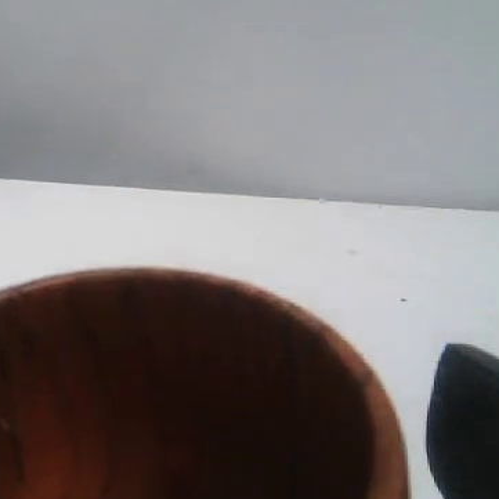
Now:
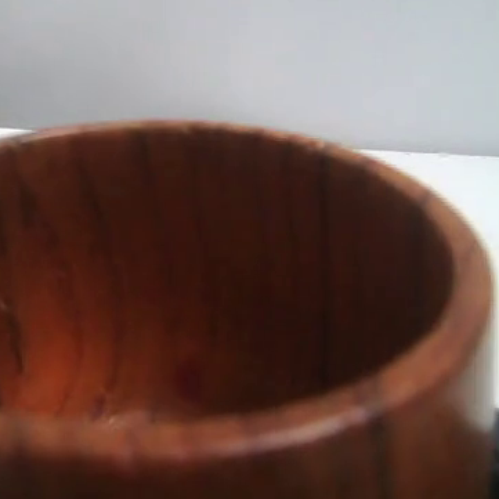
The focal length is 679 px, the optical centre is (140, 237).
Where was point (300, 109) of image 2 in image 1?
[275, 166]
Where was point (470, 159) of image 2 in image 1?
[432, 216]
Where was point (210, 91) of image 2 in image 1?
[191, 148]
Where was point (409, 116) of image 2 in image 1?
[376, 175]
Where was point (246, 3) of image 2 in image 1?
[223, 69]
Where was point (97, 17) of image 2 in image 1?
[83, 77]
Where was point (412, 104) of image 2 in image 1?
[378, 163]
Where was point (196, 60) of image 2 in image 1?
[177, 119]
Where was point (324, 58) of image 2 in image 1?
[296, 120]
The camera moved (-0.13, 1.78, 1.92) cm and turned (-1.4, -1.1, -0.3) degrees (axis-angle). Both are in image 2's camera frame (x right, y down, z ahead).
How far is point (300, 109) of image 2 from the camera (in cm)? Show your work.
Same point in image 1: (275, 166)
Lens distortion: small
Without the rotation = (275, 166) rotated by (1.4, 1.1, 0.3) degrees = (289, 150)
Disparity in y = 150 - 109 = 41 px
Pixels from centre = 150 - 237 = -87 px
Depth = (focal length * move down - pixels from centre * move ahead) / disparity = (679 * 1.78 - (-87) * 1.92) / 41 = (1208.62 - (-167.04)) / 41 = 1375.66 / 41 = 33.6 cm
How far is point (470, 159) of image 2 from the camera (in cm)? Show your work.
Same point in image 1: (432, 216)
Lens distortion: small
Without the rotation = (432, 216) rotated by (1.4, 1.1, 0.3) degrees = (448, 201)
Disparity in y = 201 - 159 = 42 px
Pixels from centre = 201 - 237 = -36 px
Depth = (focal length * move down - pixels from centre * move ahead) / disparity = (679 * 1.78 - (-36) * 1.92) / 42 = (1208.62 - (-69.12)) / 42 = 1277.74 / 42 = 30.4 cm
